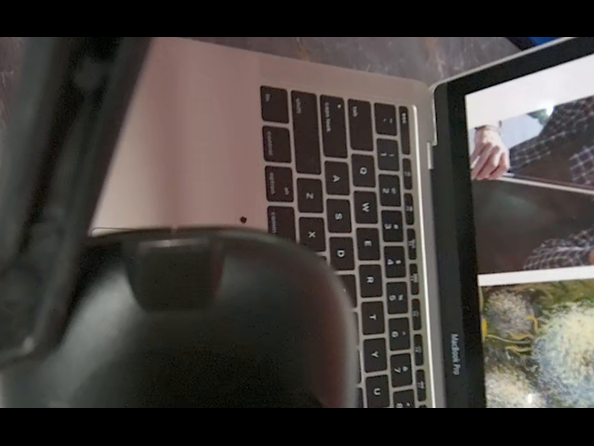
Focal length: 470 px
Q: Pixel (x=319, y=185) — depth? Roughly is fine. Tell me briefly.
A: 0.26 m or so.
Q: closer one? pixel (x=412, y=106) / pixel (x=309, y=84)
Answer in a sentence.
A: I'd say pixel (x=309, y=84).
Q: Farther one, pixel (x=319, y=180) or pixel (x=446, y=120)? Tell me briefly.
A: pixel (x=446, y=120)
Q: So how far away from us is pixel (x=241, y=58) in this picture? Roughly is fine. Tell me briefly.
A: Estimated at 0.25 m.
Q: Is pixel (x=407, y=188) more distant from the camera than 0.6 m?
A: no
